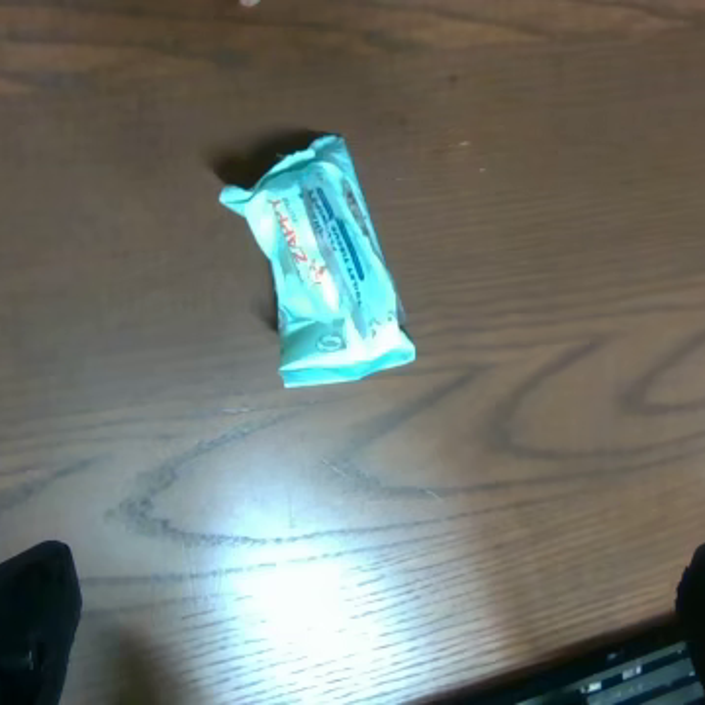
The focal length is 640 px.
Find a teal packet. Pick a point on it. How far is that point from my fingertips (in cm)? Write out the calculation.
Where the fingertips would meet: pixel (369, 579), depth ≈ 9.5 cm
Teal packet: pixel (345, 341), depth ≈ 31.4 cm
Forward = object depth - fingertip depth = 31.4 - 9.5 = 21.9 cm
Right of the fingertips ≈ -1.4 cm
Down from the fingertips ≈ -4.0 cm
Straight-line distance = √(forward² + right² + down²) = √(21.9² + (-1.4)² + (-4.0)²) = 22.3 cm
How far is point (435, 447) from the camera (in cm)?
37.7
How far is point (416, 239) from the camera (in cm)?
35.9
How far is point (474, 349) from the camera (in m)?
0.376
